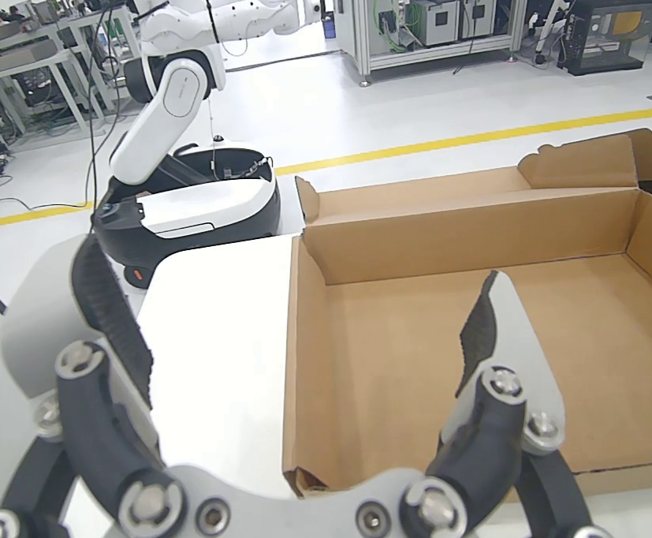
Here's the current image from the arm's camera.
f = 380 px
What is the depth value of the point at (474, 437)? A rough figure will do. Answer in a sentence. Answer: The point at (474, 437) appears at a camera distance of 8 cm.
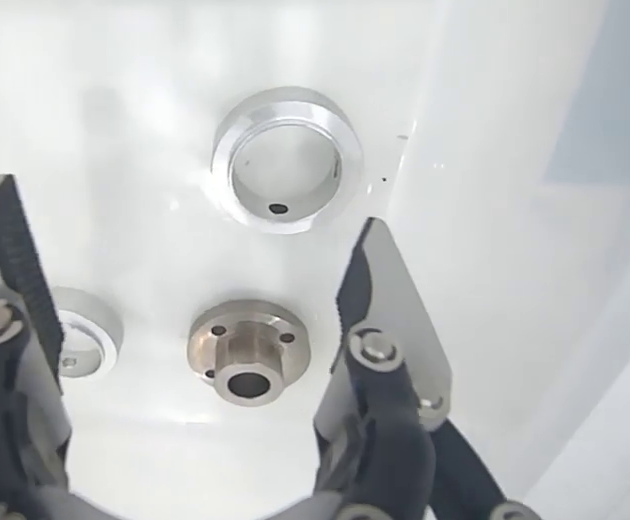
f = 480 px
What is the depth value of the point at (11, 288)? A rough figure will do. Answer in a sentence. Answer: The point at (11, 288) appears at a camera distance of 9 cm.
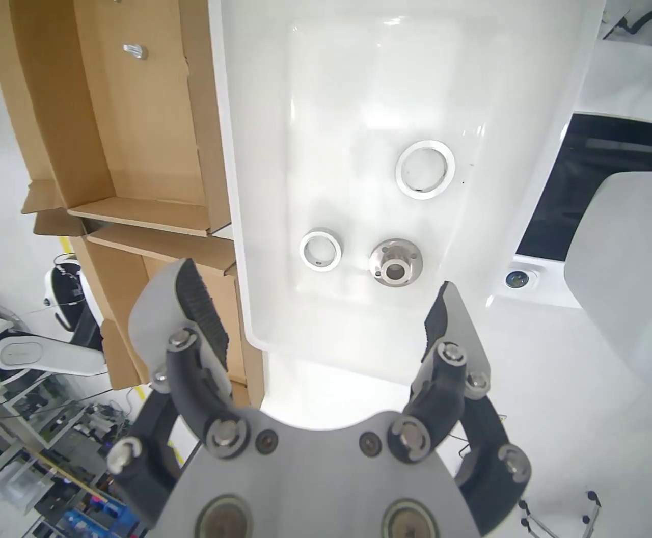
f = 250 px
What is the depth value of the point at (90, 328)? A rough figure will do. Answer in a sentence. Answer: The point at (90, 328) appears at a camera distance of 129 cm.
